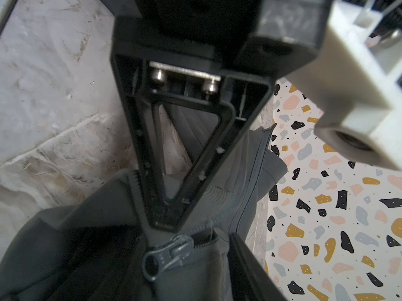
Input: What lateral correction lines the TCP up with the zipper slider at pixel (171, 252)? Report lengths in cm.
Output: left 0.7 centimeters
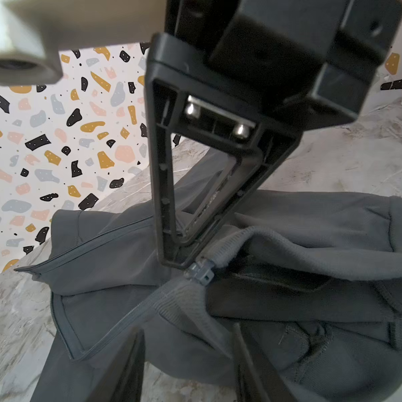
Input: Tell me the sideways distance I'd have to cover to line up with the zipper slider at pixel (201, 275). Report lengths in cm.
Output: right 0.8 centimeters
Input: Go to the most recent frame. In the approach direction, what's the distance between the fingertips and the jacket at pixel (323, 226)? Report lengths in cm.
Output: approximately 15.2 centimeters
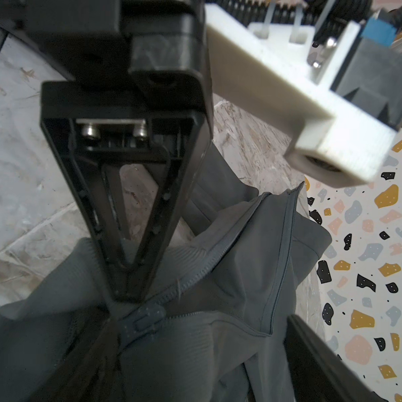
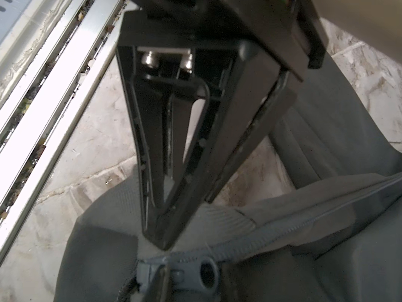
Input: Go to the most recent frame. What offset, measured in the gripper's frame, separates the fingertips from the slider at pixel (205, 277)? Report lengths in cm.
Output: right 0.4 centimeters, then up 0.1 centimeters, then back 0.0 centimeters
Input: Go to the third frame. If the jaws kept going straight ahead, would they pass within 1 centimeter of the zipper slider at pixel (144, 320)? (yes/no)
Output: no
